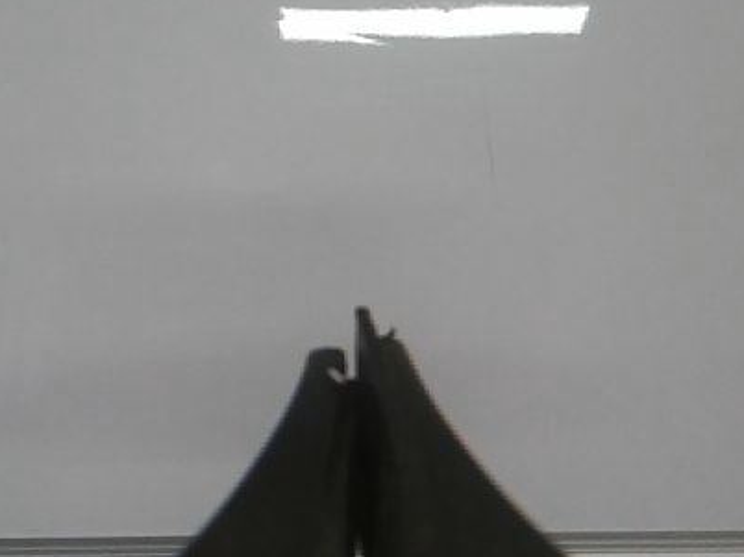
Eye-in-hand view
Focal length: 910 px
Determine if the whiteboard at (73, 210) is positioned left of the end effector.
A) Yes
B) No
A
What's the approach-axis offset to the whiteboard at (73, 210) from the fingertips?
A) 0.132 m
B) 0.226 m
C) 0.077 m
B
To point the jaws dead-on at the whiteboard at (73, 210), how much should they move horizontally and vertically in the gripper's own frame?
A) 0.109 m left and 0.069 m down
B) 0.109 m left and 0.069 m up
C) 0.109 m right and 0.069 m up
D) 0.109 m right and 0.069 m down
A
